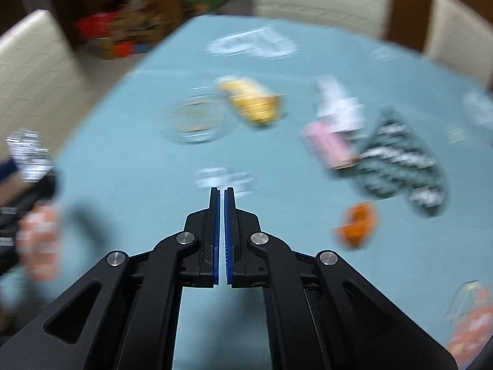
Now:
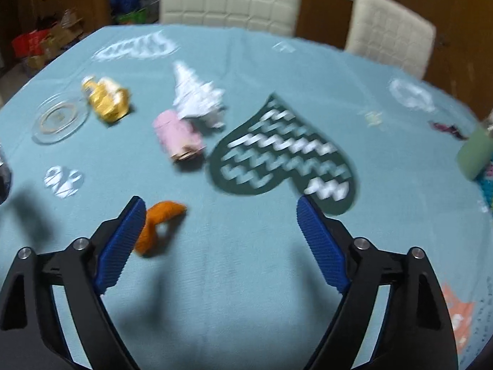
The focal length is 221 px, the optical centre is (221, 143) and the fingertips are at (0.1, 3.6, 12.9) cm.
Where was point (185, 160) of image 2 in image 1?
[345, 169]
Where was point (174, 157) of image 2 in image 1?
[340, 166]
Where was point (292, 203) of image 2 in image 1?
[410, 206]
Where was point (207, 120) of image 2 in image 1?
[352, 133]
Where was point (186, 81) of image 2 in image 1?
[336, 95]
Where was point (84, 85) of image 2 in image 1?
[223, 84]
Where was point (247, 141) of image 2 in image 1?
[377, 152]
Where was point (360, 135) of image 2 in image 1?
[449, 150]
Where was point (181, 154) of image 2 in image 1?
[346, 164]
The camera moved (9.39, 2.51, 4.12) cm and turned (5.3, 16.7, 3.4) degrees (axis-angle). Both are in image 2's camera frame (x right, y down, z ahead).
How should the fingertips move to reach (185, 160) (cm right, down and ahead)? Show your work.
In image 1: (345, 169)
Lens distortion: too large to triangulate
Depth by eye ~ 19.3 cm
Right of the camera = (x - centre x) * depth / focal length = (185 - 221) * 19.3 / 221 = -3.1 cm
Down from the camera = (y - centre y) * depth / focal length = (160 - 143) * 19.3 / 221 = 1.5 cm
Offset = (right, down, depth) - fingertips = (-3.1, 1.5, 19.3) - (0.1, 3.6, 12.9) = (-3.2, -2.1, 6.4) cm
If I closed now, would that point be between the fingertips? no
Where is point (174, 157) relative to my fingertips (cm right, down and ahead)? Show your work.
In image 1: (340, 166)
Lens distortion: too large to triangulate
Depth by eye ~ 17.3 cm
Right of the camera = (x - centre x) * depth / focal length = (174 - 221) * 17.3 / 221 = -3.7 cm
Down from the camera = (y - centre y) * depth / focal length = (157 - 143) * 17.3 / 221 = 1.1 cm
Offset = (right, down, depth) - fingertips = (-3.7, 1.1, 17.3) - (0.1, 3.6, 12.9) = (-3.8, -2.5, 4.4) cm
If I closed now, would that point be between the fingertips? no
